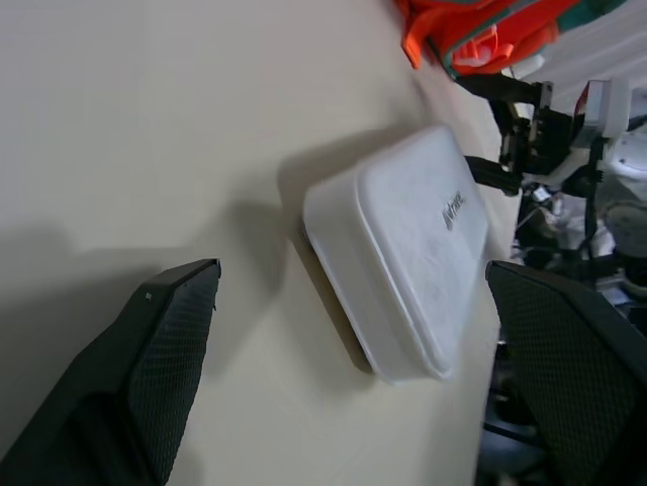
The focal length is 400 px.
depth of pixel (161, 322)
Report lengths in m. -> Approximately 0.068 meters.
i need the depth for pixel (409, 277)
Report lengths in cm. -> Approximately 13.3 centimeters.
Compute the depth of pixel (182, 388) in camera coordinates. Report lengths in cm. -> Approximately 7.8 centimeters.
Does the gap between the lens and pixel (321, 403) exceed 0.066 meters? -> Yes.
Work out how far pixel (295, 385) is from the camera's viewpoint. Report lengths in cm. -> Approximately 13.9 centimeters.
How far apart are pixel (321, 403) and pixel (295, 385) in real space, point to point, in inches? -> Approximately 0.6 inches.
